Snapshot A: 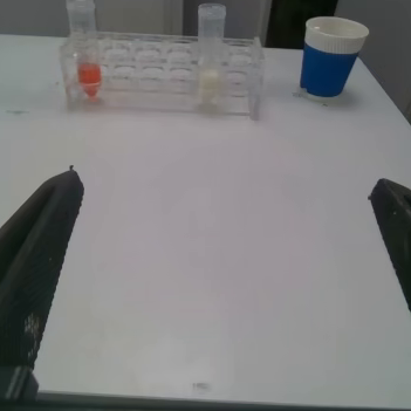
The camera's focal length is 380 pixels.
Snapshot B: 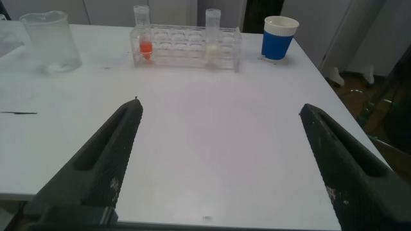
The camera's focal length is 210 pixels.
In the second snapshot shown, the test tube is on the left.
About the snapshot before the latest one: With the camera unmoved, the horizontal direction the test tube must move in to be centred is right.
